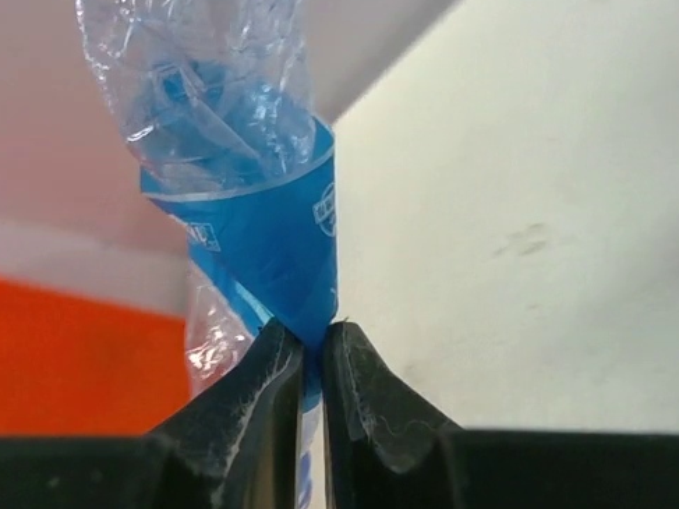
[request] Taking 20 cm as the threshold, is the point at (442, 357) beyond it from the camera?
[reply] yes
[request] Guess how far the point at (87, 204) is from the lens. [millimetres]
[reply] ~760 mm
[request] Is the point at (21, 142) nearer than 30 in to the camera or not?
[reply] yes
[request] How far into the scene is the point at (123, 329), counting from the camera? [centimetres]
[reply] ~55.6 cm
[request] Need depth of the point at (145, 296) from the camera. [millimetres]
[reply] ~854 mm
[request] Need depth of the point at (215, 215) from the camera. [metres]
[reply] ~0.126 m
